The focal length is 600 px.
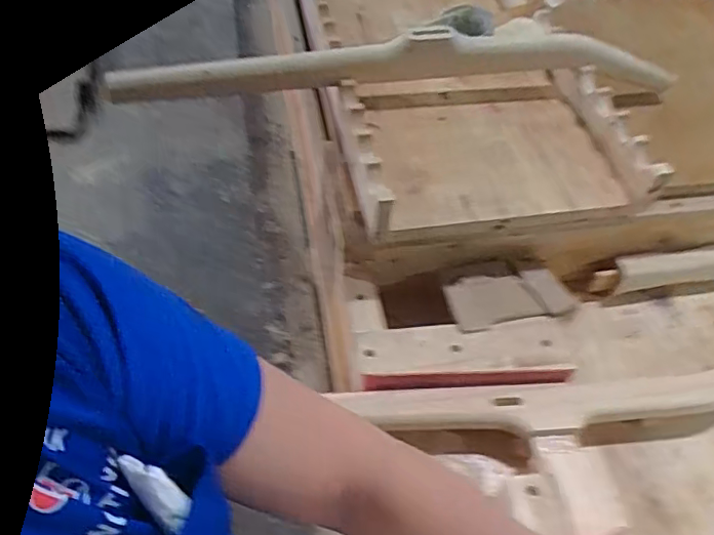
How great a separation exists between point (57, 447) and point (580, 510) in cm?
56.5

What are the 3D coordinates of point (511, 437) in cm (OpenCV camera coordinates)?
(17.6, 19.3, 68.0)

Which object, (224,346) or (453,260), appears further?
(453,260)

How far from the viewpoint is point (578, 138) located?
31.35 inches

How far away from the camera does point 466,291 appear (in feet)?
2.40

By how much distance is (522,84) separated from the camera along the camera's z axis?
825 millimetres

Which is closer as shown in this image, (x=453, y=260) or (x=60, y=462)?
(x=60, y=462)

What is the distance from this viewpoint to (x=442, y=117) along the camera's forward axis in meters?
0.80

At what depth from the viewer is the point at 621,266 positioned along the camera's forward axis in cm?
82.3

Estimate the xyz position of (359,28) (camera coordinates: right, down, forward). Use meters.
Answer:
(0.004, -0.369, 0.919)

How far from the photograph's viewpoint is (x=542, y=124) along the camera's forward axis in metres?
0.81

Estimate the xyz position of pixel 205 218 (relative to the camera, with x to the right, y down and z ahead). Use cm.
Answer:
(-46.5, -15.0, 183.3)

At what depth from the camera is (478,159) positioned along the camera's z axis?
2.674 ft

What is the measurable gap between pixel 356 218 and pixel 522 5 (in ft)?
1.70

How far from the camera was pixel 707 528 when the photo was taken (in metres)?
0.65

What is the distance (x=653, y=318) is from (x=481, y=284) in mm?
285

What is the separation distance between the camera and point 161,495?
10.04 inches

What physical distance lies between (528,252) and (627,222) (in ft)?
0.48

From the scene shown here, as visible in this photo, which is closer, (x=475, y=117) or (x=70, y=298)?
(x=70, y=298)

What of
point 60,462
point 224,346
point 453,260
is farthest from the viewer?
point 453,260

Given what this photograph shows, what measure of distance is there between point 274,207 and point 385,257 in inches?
10.52

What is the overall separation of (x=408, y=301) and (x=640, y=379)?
0.30 metres

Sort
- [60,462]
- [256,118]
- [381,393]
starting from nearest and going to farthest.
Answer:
[60,462]
[381,393]
[256,118]
